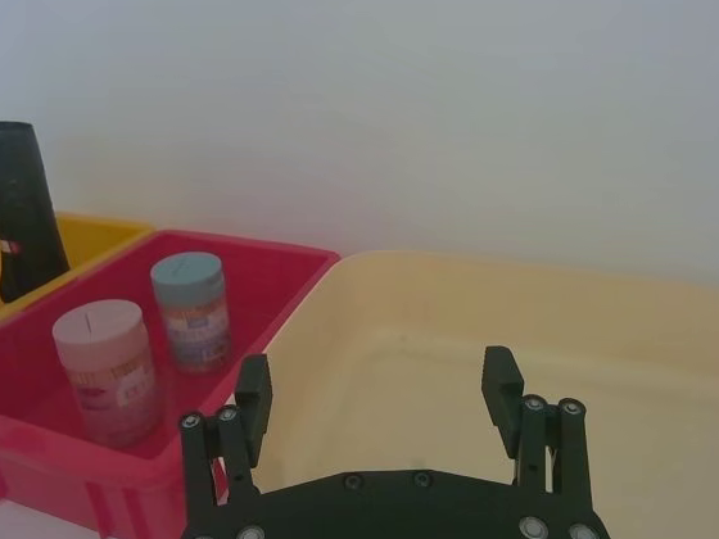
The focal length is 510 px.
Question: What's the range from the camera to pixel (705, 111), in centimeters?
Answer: 31.4

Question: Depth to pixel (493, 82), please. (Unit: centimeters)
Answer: 35.1

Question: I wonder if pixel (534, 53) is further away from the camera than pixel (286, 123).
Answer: no

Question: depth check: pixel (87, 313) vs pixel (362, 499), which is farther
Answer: pixel (87, 313)

